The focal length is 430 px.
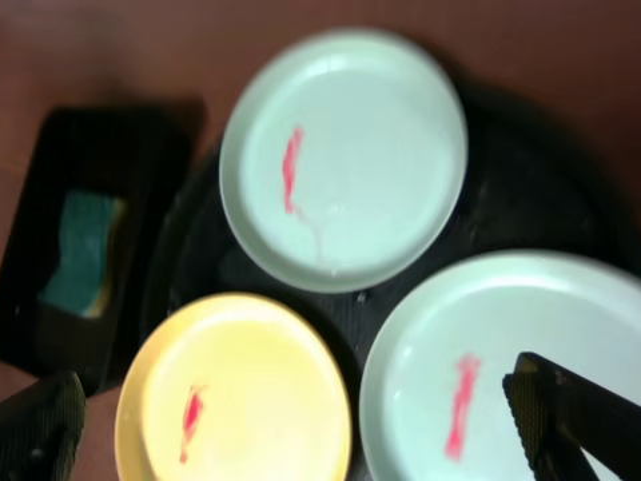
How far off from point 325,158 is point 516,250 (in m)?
0.147

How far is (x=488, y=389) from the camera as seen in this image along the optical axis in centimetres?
27.2

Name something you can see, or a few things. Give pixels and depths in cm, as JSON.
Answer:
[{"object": "back mint plate", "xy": [342, 161], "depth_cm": 32.9}, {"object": "yellow plate", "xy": [237, 393], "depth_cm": 32.8}]

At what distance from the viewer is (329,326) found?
12.72 inches

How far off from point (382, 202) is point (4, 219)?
473mm

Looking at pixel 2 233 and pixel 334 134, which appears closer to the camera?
pixel 334 134

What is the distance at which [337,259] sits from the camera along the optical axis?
1.065 ft

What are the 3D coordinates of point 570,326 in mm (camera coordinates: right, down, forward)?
(142, 49, 259)

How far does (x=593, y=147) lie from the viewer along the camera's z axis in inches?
11.21

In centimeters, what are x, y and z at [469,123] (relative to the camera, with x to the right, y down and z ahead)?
(10.1, -8.0, 30.6)

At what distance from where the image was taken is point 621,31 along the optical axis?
29.2cm

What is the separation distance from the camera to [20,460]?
0.237 feet

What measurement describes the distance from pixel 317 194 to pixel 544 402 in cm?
26.3

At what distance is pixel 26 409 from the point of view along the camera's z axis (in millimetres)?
72

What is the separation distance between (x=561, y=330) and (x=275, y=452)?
0.203m

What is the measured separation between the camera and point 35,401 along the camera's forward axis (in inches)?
2.96

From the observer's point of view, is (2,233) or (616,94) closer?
(616,94)

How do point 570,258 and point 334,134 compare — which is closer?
point 570,258
